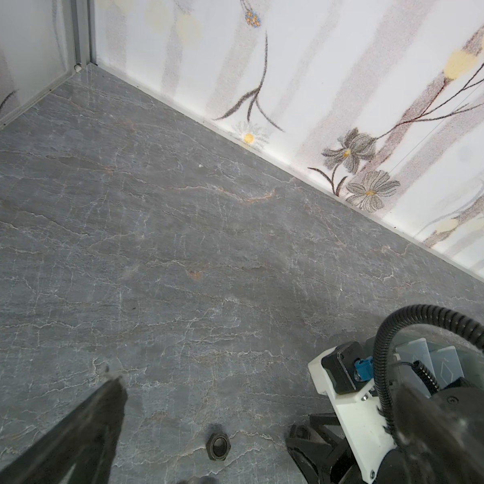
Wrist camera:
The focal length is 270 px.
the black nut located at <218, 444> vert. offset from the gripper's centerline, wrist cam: Down by 20.4 centimetres.
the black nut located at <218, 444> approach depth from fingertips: 9.1 centimetres.
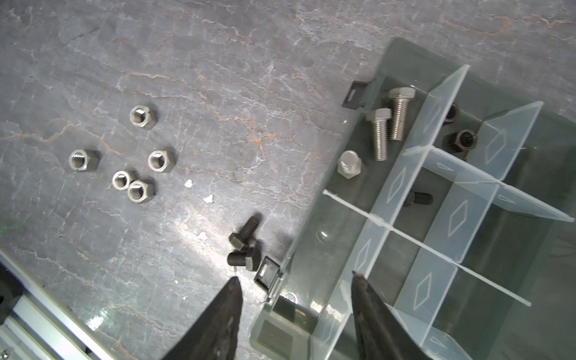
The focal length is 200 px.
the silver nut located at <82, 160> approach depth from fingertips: 16.0 centimetres.
